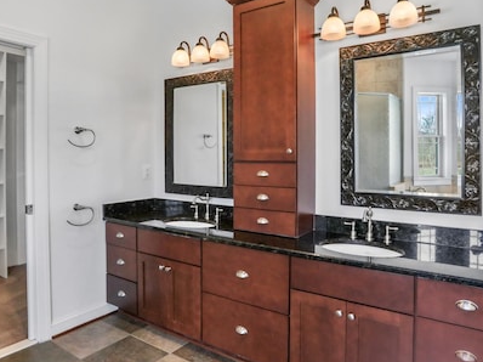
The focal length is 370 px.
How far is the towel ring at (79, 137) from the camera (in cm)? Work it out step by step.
Endpoints: (67, 139), (96, 139)
True size ≈ 22.0 cm
Size in the image = 96 - 67 = 29 px
Depth = focal length · true size / size in the image = 370 · 22.0 / 29 = 280.7 cm
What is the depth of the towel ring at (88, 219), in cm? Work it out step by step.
Endpoints: (65, 220), (93, 220)
True size ≈ 21.1 cm
Size in the image = 93 - 65 = 28 px
Depth = focal length · true size / size in the image = 370 · 21.1 / 28 = 278.8 cm
